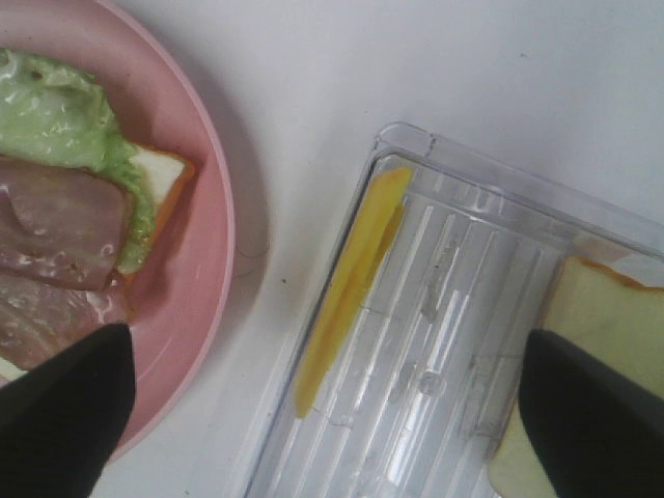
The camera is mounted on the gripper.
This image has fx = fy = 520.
sideways move needed to align with the green lettuce leaf @ (58, 121)? Answer: From here, 10.1 centimeters left.
To get my fingers lined up with the sandwich @ (88, 196), which way and how far do I move sideways? Answer: It's 8.9 centimeters left.
I'm the arm. In my wrist camera, how far is the sandwich @ (88, 196) above or below where I'm pointing? Answer: It's 1.5 centimeters up.
Forward distance along the gripper's pointing direction, fingertips to the white bread slice @ (612, 315)? Answer: The white bread slice @ (612, 315) is 7.0 centimeters ahead.
Where does the white bread slice @ (612, 315) sit laterally compared with the fingertips? Answer: 10.8 centimeters right to line up with the white bread slice @ (612, 315).
Would a 20 centimeters advance of the TCP along its approach vector fall short of the sandwich @ (88, 196)? Answer: no
